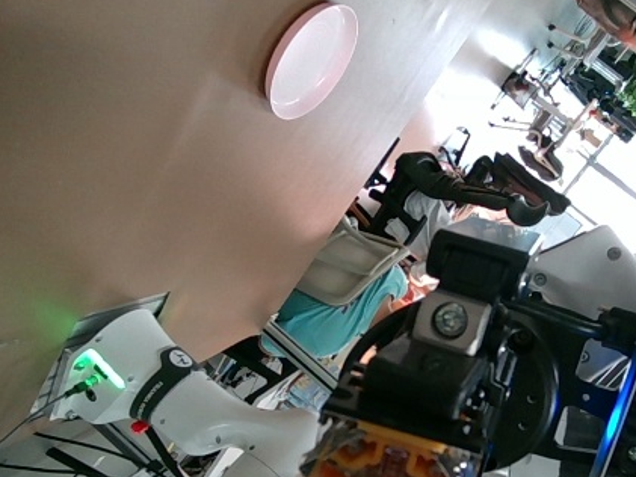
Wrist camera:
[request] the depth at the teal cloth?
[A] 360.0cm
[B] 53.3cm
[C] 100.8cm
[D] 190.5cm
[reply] [D] 190.5cm
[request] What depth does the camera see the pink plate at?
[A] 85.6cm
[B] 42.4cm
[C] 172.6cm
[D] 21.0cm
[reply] [A] 85.6cm
